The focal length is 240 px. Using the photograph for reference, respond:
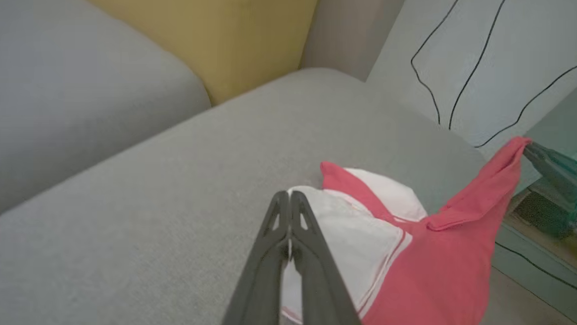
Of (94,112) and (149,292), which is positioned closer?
(149,292)

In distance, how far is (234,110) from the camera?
44.7 centimetres

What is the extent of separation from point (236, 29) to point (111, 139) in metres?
0.338

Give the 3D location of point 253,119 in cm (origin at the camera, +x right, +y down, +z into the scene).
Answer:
(-6.3, -7.7, 43.3)

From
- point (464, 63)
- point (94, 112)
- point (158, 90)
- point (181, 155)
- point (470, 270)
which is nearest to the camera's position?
point (470, 270)

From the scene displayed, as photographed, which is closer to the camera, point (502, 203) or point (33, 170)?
point (502, 203)

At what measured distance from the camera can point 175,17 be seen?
61.8cm

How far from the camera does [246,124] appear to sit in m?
0.420

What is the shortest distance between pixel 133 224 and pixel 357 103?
487 mm

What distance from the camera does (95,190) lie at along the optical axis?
0.930 ft

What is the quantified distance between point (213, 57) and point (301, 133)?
34.8 cm

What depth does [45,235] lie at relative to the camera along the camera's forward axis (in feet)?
0.778

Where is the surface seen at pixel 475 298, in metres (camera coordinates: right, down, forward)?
(0.191, 0.139, 0.242)

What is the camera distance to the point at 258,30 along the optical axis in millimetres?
515

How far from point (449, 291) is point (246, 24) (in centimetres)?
56.2

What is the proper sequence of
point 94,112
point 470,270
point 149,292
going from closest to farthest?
point 149,292 < point 470,270 < point 94,112

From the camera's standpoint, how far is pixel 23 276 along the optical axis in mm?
207

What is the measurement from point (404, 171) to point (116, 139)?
0.512m

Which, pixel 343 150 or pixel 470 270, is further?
pixel 343 150

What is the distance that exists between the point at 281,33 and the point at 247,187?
39.8 cm

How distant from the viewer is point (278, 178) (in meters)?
0.344

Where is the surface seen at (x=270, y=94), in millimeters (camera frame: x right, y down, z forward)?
(-39, -142, 512)

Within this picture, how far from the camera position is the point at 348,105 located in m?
0.542
